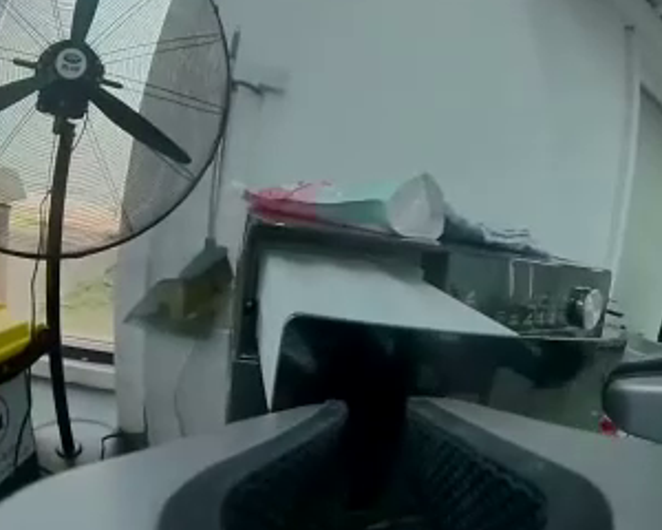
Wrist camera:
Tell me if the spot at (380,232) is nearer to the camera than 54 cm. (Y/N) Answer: Y
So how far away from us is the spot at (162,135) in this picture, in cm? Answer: 70 cm
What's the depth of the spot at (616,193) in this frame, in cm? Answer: 148 cm
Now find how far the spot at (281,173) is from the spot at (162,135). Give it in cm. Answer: 37 cm
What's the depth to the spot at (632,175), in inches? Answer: 57 in
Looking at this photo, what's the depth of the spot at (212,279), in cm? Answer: 88 cm
